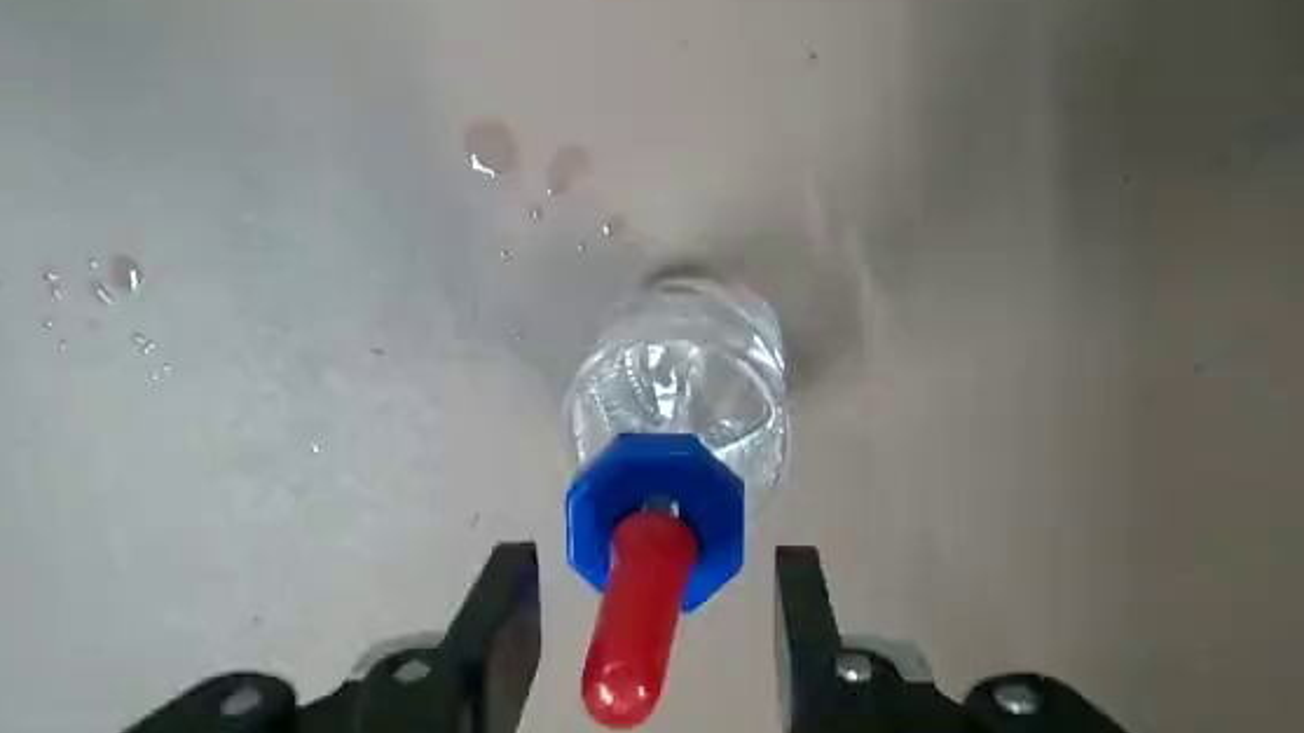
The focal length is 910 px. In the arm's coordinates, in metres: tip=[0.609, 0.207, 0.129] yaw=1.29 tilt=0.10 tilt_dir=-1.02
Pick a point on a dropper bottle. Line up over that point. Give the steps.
Dropper bottle: at (673, 432)
Where the gripper would land: (660, 586)
Error right in the picture ≈ -0.002 m
Error up in the picture ≈ 0.014 m
Picture right, in the arm's axes = (cos(yaw), sin(yaw)) = (cos(1.29), sin(1.29)) = (0.277, 0.961)
Picture up, in the arm's axes = (-sin(yaw), cos(yaw)) = (-0.961, 0.277)
Move = error right × picture right + error up × picture up = -0.002 × (0.277, 0.961) + 0.014 × (-0.961, 0.277) = (-0.014, 0.002) m
Target = tip + move = (0.609, 0.207) + (-0.014, 0.002) = (0.595, 0.209) m
Distance to move = √((-0.014)² + 0.002²) = 0.014 m
Already lined up (within 0.02 m)? 0.014 < 0.02, so yes
